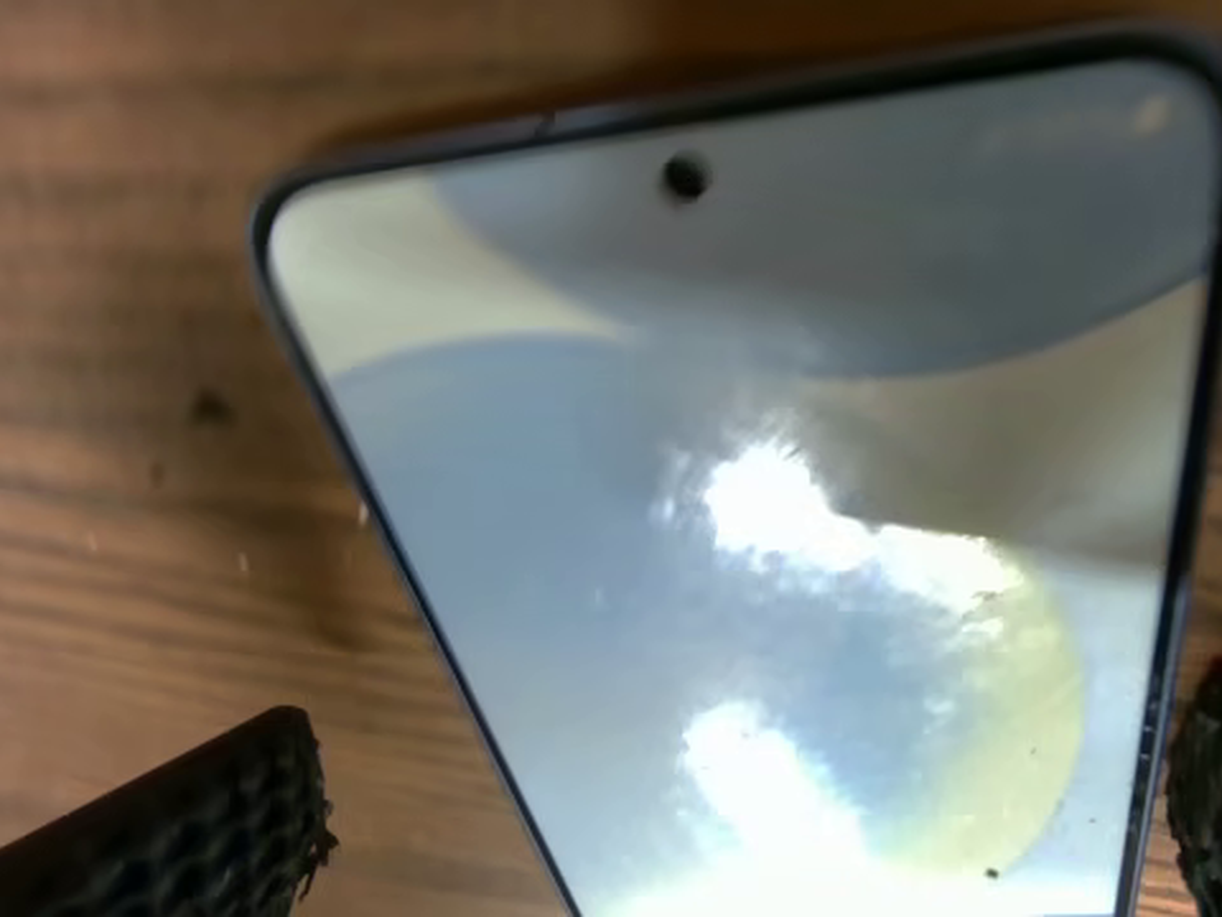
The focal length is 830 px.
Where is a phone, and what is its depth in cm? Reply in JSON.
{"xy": [754, 347], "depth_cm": 6.6}
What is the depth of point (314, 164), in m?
0.07
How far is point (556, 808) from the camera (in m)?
0.11
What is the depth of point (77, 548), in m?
0.10
